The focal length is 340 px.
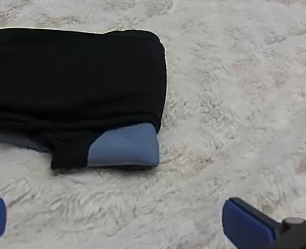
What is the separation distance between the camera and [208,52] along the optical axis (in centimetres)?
50.5

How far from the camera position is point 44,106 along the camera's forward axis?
0.356 m

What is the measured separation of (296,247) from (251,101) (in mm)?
379

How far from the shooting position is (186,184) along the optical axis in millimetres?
333

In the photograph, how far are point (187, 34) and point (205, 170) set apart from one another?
0.885ft

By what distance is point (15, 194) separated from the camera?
0.303 metres

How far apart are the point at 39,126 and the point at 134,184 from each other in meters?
0.118

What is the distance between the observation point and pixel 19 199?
0.299 meters

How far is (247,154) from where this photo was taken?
361 mm

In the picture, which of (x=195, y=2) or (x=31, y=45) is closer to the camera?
(x=31, y=45)

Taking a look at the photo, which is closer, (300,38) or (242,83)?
(242,83)

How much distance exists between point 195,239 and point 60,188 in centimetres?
13.7

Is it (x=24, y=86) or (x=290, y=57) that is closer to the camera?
(x=24, y=86)

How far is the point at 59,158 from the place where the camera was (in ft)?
1.097

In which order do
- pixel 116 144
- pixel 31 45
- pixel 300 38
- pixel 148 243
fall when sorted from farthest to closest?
pixel 300 38 → pixel 31 45 → pixel 116 144 → pixel 148 243

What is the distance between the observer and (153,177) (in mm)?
342

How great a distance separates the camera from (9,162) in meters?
0.329

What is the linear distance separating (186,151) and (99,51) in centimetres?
18.8

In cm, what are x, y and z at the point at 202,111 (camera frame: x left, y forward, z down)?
(-6.0, 41.3, -1.6)

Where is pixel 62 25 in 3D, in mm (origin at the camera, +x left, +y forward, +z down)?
(143, 515, -158)

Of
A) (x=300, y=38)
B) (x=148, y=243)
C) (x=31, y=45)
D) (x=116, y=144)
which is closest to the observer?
(x=148, y=243)

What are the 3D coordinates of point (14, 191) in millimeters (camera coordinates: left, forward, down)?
(132, 304, 65)

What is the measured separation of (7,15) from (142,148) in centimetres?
35.4
